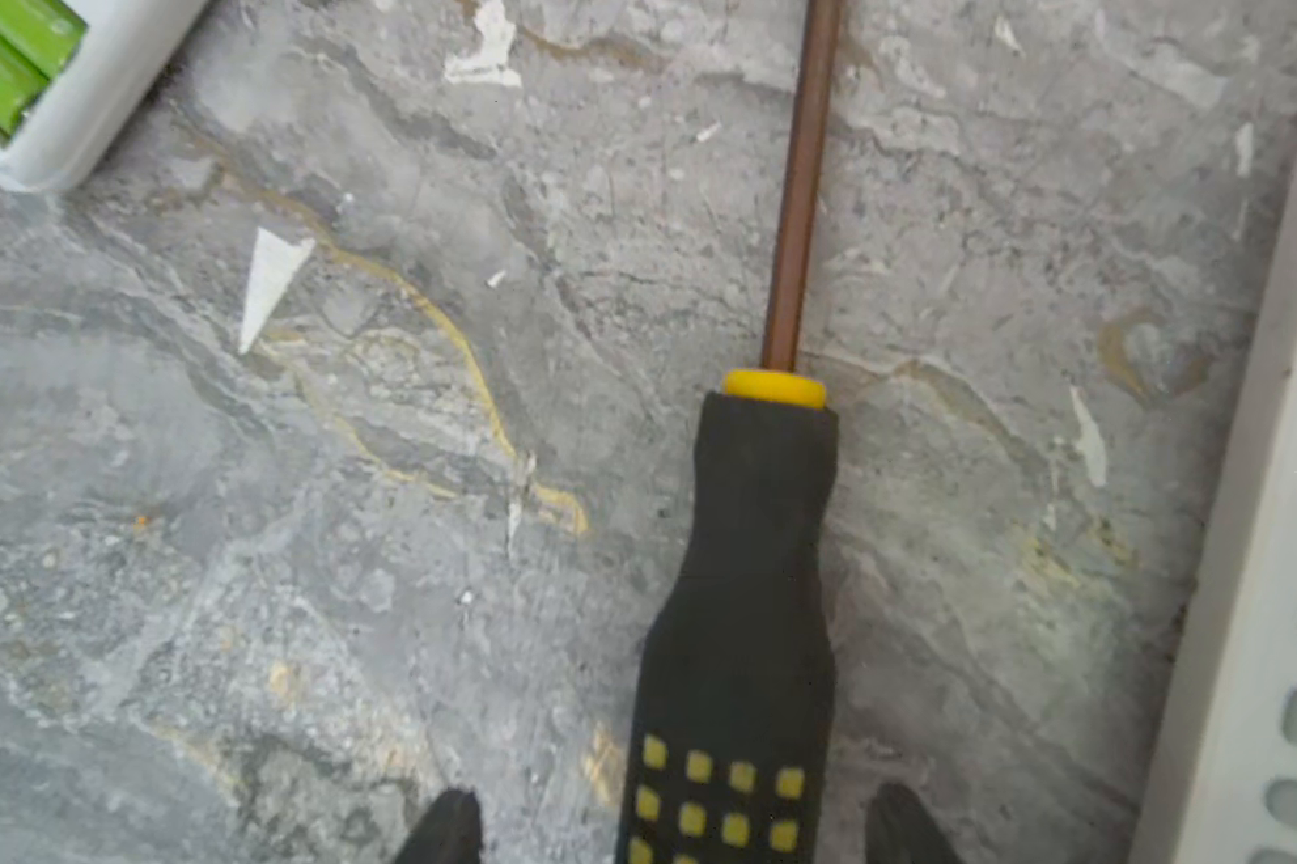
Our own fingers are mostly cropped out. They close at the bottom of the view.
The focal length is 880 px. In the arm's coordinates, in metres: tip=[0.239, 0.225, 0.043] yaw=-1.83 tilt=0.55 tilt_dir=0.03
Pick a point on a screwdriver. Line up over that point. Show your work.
Screwdriver: at (732, 653)
Spot straight below the gripper: (674, 788)
Error right in the image ≈ 0.008 m
Error up in the image ≈ 0.014 m
Image right, in the arm's axes = (cos(yaw), sin(yaw)) = (cos(-1.83), sin(-1.83)) = (-0.256, -0.967)
Image up, in the arm's axes = (-sin(yaw), cos(yaw)) = (0.967, -0.256)
Move = error right × image right + error up × image up = 0.008 × (-0.256, -0.967) + 0.014 × (0.967, -0.256) = (0.011, -0.011) m
Goal = tip + move = (0.239, 0.225) + (0.011, -0.011) = (0.250, 0.214) m
Distance to move = √(0.011² + (-0.011)²) = 0.016 m
Already lined up (within 0.02 m)? 0.016 < 0.02, so yes
